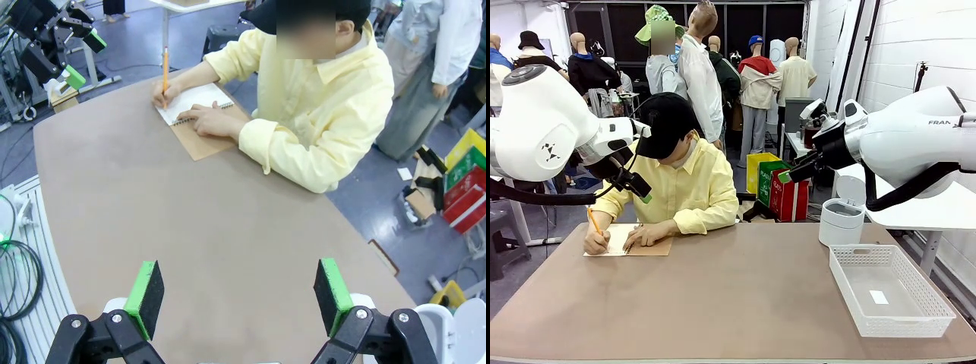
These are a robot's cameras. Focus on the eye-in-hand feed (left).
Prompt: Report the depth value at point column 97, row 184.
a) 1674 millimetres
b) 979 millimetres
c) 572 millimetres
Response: c

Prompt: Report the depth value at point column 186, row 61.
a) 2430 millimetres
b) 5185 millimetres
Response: a

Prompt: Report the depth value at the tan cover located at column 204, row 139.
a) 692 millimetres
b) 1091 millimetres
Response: a

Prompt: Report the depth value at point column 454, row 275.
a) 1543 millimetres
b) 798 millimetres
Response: a

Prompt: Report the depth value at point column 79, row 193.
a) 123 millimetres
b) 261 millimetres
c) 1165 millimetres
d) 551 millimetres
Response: d

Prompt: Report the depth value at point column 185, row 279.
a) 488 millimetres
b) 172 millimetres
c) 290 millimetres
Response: a

